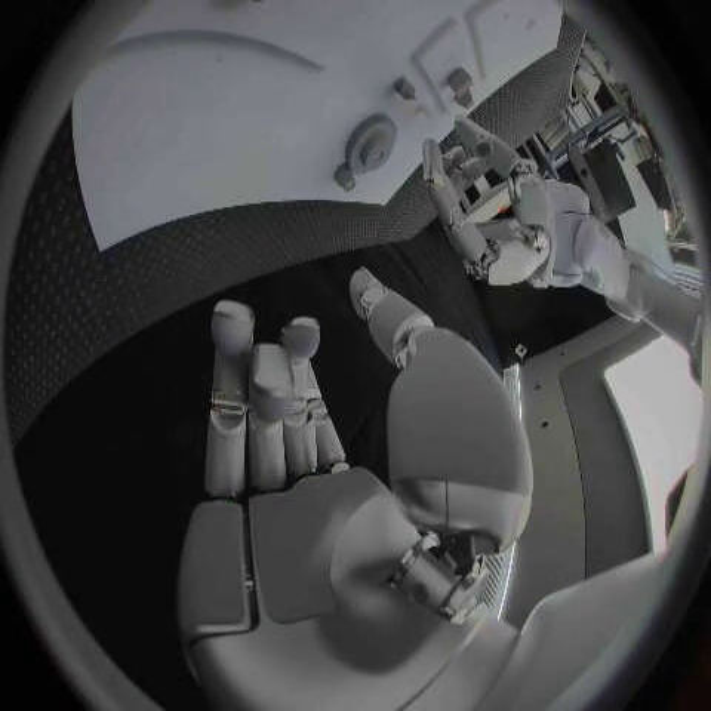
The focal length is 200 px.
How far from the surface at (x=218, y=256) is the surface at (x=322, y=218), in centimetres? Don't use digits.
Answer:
Fifteen centimetres.
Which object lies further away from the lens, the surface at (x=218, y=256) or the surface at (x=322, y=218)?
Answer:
The surface at (x=322, y=218).
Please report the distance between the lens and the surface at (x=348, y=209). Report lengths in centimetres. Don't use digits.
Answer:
Twenty-eight centimetres.
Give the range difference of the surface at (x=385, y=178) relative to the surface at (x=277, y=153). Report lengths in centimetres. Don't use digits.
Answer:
Thirteen centimetres.
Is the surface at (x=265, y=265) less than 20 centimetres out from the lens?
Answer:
No.
